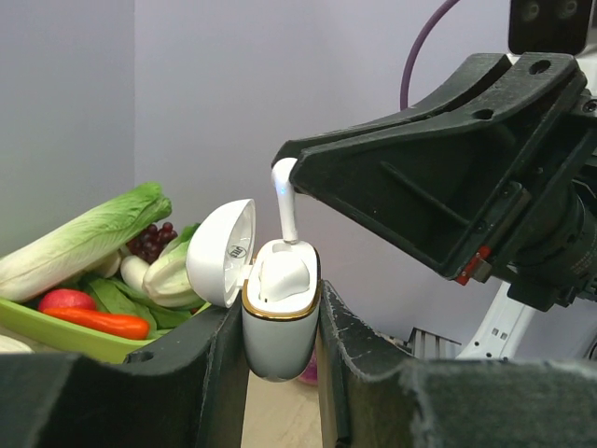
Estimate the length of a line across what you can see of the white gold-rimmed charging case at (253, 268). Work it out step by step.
Actual size ≈ 5.1 cm
Edges: (212, 212), (312, 349)
Size in the image = √((312 − 212)² + (349 − 212)²) = 170 px
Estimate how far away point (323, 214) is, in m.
0.758
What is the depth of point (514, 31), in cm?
18.9
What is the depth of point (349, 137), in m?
0.146
